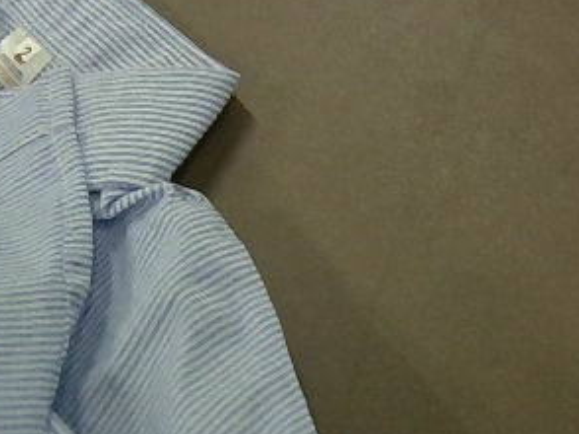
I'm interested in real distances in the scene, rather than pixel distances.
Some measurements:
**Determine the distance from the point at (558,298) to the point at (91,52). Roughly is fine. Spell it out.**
eighteen centimetres

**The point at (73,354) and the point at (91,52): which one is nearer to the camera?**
the point at (73,354)

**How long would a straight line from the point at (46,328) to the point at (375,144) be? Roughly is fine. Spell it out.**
eleven centimetres

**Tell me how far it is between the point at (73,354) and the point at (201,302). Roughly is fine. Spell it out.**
four centimetres

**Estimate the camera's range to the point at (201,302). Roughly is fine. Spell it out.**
twenty-four centimetres

